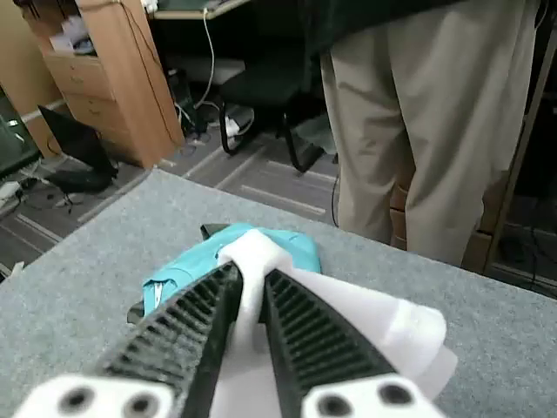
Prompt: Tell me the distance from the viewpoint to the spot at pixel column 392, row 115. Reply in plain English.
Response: The spot at pixel column 392, row 115 is at a depth of 697 millimeters.

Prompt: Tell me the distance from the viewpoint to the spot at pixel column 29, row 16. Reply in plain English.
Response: The spot at pixel column 29, row 16 is at a depth of 1854 millimeters.

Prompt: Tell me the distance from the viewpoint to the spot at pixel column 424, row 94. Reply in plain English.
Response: The spot at pixel column 424, row 94 is at a depth of 601 millimeters.

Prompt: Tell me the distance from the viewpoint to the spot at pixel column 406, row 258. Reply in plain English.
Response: The spot at pixel column 406, row 258 is at a depth of 503 millimeters.

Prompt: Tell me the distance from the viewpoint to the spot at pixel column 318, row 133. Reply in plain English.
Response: The spot at pixel column 318, row 133 is at a depth of 1984 millimeters.

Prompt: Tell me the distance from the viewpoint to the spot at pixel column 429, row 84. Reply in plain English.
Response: The spot at pixel column 429, row 84 is at a depth of 586 millimeters.

